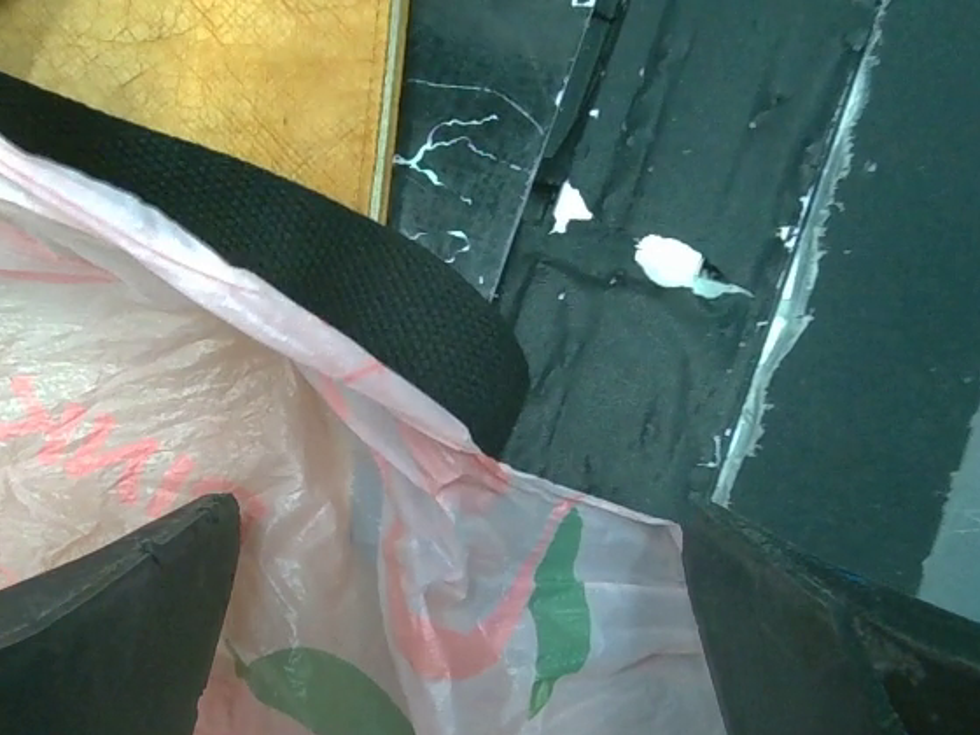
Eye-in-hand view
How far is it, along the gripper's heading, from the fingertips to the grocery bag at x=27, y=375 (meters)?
about 0.031 m
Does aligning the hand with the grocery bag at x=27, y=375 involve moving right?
no
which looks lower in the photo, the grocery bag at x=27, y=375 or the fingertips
the fingertips
